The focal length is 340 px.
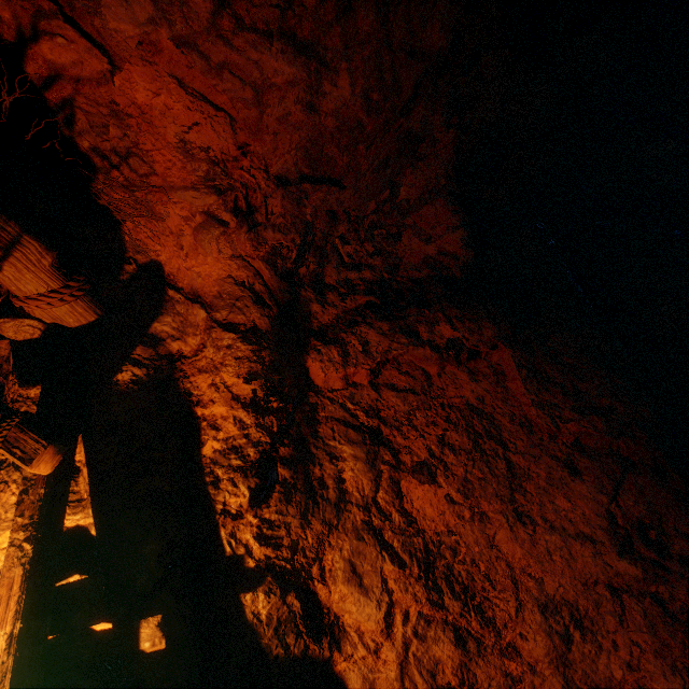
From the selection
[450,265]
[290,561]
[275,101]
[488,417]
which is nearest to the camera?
[275,101]

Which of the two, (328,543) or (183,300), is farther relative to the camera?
(183,300)

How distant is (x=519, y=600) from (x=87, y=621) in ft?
8.83

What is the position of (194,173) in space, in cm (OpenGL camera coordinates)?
(-101, 115, -232)

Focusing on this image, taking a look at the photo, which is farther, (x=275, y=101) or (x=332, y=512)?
(x=332, y=512)

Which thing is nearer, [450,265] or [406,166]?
[406,166]

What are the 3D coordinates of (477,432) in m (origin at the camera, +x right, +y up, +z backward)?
(1.05, -0.70, -2.73)

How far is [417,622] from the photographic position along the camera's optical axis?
2344mm

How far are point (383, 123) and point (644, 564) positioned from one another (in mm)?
3499

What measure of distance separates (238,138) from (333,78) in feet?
2.39

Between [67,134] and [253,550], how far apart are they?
296 centimetres

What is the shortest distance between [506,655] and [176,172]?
3.82m

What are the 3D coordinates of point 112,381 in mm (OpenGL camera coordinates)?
(-1723, -276, -2559)

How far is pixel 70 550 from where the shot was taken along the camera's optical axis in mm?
2408

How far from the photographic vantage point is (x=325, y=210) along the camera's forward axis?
307 cm

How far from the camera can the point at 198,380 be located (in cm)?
283

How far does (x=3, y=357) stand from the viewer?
2.78 meters

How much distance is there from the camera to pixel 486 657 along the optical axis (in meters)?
2.21

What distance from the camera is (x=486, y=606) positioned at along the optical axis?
2332mm

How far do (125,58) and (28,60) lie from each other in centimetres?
49

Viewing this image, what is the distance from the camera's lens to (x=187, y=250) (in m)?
2.68

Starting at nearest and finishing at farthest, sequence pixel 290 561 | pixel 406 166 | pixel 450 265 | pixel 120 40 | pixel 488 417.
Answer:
pixel 120 40
pixel 290 561
pixel 488 417
pixel 406 166
pixel 450 265

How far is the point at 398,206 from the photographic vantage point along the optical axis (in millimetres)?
3250
